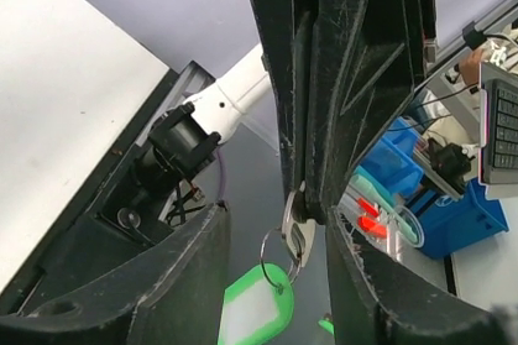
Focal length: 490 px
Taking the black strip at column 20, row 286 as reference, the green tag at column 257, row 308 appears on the right side in the photo.
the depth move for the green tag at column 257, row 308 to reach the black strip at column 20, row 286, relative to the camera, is farther
